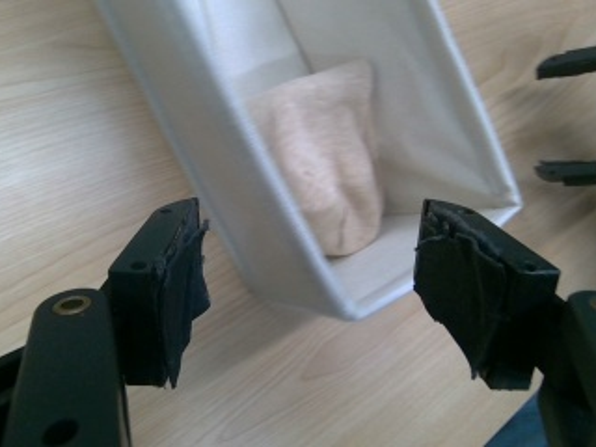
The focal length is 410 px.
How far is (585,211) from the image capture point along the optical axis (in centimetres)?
38.8

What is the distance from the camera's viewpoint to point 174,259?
0.079 metres

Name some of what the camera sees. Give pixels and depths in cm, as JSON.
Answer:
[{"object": "bin", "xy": [248, 224], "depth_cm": 18.2}]

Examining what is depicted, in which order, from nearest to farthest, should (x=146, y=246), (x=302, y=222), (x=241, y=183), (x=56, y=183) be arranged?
(x=146, y=246), (x=302, y=222), (x=241, y=183), (x=56, y=183)

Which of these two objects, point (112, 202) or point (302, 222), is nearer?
point (302, 222)

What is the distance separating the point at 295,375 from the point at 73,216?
15.3 cm

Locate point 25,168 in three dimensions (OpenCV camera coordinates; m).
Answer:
(-0.133, -0.027, 0.186)

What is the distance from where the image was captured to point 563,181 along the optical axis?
30.7 centimetres

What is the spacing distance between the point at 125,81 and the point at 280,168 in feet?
0.325

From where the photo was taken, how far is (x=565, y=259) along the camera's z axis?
1.211 ft

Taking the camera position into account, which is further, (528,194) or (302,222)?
(528,194)

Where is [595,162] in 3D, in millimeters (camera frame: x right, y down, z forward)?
(206, -42, 294)

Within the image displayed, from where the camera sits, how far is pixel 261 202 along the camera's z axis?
150 millimetres

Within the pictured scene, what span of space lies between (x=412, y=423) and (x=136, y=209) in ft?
0.742

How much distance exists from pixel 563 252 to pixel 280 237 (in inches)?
12.72

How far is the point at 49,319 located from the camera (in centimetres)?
6.2

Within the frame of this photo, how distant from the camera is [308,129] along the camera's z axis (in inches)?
7.88

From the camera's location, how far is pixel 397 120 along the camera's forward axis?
212 mm
